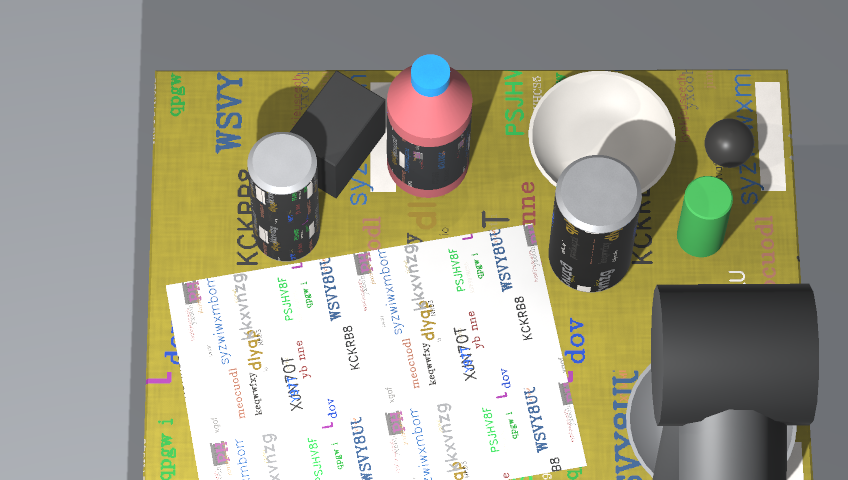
* **pixel (255,400) camera range:** 250cm
* **the ball at (729,143)/pixel (618,65) farther from lens:** Pixel (618,65)
* **real distance pixel (406,414) to pixel (255,400):** 12cm
* **the bowl at (602,126) z-depth:** 260cm
* **the can at (594,223) to the cylinder at (704,216) dist:** 10cm
* **pixel (294,374) observed depth:** 251cm
